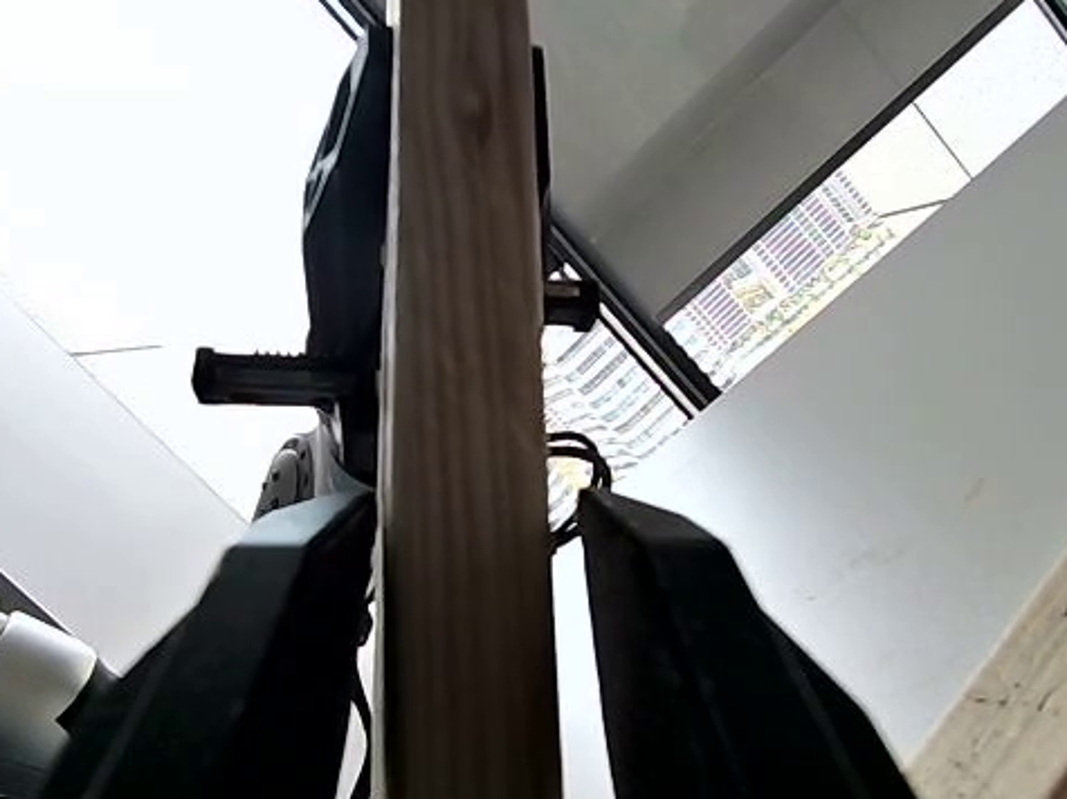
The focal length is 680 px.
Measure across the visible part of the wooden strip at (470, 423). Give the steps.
Physical size ≈ 2.3 cm
Opposite edges: (383, 427), (540, 421)
Size in pixels = √((540 − 383)² + (427 − 421)²) = 157 px
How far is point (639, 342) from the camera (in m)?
1.482
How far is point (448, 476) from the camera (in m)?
0.095
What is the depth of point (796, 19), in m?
1.366
